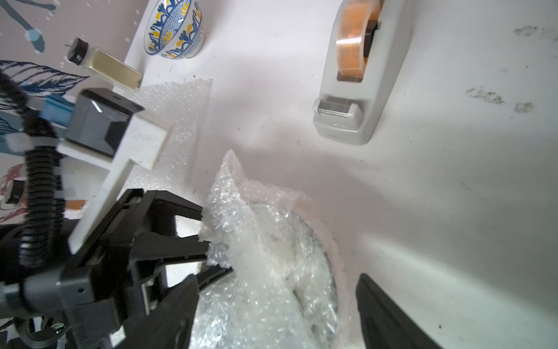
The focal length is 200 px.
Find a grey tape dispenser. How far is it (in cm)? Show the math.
Pixel: (353, 90)
Opposite edges: (325, 58), (397, 76)
Apparent span = √((397 − 325)² + (76 − 58)²) = 74 px
Actual span ≈ 6.4 cm
Distance from the camera = focal length × actual span / apparent span = 200 × 6.4 / 74 = 17.3 cm
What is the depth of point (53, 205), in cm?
12.7
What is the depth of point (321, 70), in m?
0.22
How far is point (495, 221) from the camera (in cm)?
13.2
